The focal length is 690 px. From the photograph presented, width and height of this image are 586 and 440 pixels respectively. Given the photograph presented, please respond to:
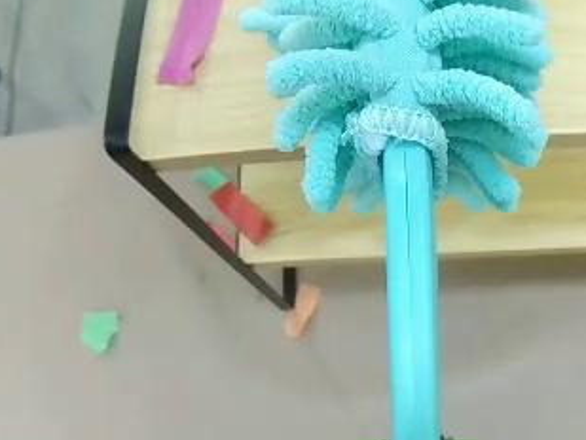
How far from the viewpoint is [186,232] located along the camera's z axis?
2.160 feet

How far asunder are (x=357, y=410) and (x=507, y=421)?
0.425ft

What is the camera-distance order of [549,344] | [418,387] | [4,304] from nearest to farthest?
[418,387] → [549,344] → [4,304]

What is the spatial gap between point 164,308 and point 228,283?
67mm

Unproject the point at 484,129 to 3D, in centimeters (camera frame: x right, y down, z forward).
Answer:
(3.9, -1.9, 13.6)

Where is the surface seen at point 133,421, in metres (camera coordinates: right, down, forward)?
(-0.152, 0.184, 0.612)

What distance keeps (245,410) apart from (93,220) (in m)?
0.249

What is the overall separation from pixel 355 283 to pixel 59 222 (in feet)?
1.036

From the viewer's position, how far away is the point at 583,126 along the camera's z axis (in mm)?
260

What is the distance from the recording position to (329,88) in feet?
0.444

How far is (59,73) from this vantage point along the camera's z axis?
1915 millimetres

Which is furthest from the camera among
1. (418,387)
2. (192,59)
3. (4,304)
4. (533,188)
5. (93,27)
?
(93,27)

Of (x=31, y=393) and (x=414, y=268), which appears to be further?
(x=31, y=393)

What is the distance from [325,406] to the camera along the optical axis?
581 mm

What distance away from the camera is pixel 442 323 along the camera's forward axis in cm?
58.2

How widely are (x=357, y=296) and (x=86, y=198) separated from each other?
0.301m

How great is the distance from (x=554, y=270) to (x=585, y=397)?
116mm

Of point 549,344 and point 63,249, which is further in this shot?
point 63,249

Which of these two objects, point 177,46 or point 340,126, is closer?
point 340,126

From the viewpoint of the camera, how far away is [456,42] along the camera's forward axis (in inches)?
5.31

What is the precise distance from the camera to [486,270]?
590mm

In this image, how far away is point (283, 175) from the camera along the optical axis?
1.570 ft

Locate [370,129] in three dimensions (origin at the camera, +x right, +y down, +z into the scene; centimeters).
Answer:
(1.4, -1.7, 12.8)
